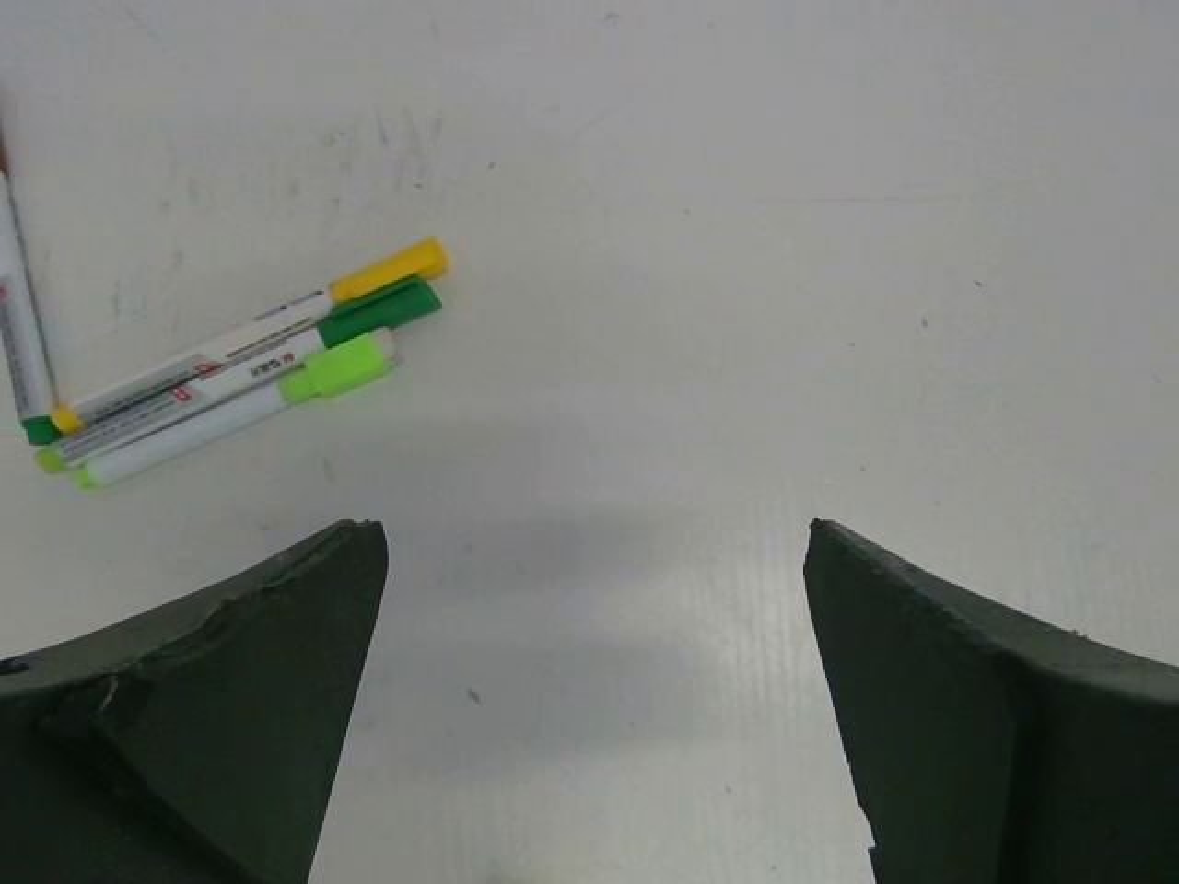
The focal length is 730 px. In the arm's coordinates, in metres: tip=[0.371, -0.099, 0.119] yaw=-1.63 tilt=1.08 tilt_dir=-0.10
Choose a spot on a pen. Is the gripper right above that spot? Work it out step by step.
Pen: at (361, 360)
Going straight down, the gripper lands at: (571, 560)
Gap right in the image ≈ -0.071 m
Gap up in the image ≈ 0.065 m
Image right, in the arm's axes = (cos(yaw), sin(yaw)) = (cos(-1.63), sin(-1.63)) = (-0.059, -0.998)
Image up, in the arm's axes = (-sin(yaw), cos(yaw)) = (0.998, -0.059)
Move = gap right × image right + gap up × image up = -0.071 × (-0.059, -0.998) + 0.065 × (0.998, -0.059) = (0.069, 0.067) m
Goal = tip + move = (0.371, -0.099) + (0.069, 0.067) = (0.440, -0.032) m
Length of the move = √(0.069² + 0.067²) = 0.096 m
Lined up (within 0.02 m)? 0.096 ≥ 0.02, so no
